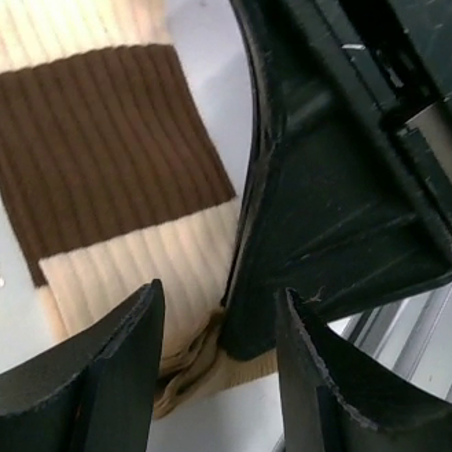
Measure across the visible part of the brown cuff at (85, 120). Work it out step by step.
Real size ≈ 6.9 cm
Edge pixels: (60, 60), (132, 230)
Size in the image = √((132 − 60)² + (230 − 60)²) = 185 px
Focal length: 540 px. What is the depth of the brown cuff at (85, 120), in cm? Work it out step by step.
Depth = focal length × real size ÷ size in the image = 540 × 6.9 ÷ 185 = 20.1 cm
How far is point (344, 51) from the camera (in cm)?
12.0
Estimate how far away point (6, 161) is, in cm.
17.7
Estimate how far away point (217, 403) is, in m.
0.188
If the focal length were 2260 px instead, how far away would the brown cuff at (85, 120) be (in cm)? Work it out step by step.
Depth = focal length × real size ÷ size in the image = 2260 × 6.9 ÷ 185 = 84.3 cm
